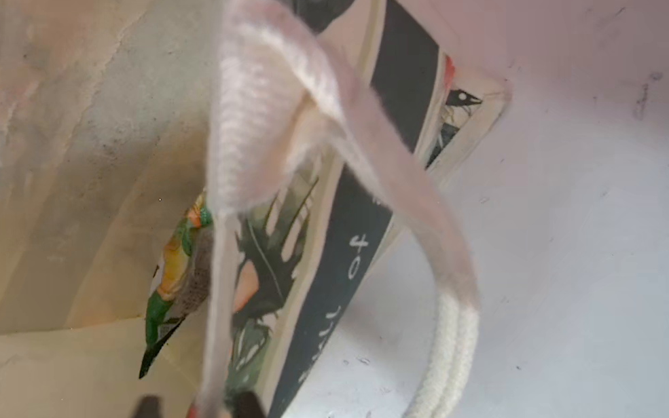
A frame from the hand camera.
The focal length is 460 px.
Query: Estimate how far from the lens point <602, 309> is. Answer in centimetres.
Result: 25.2 cm.
Query: Estimate how far from the lens point <262, 323> is. Answer in centimetres.
Result: 15.8 cm.
Query: Estimate how far from the lens point <441, 72> is. Answer in centimetres.
Result: 23.0 cm.
Query: Estimate how far from the lens point <59, 157> is. Answer in centimetres.
Result: 21.6 cm.
Query: Estimate how far from the lens point <206, 416> is. Answer in centimetres.
Result: 8.3 cm.
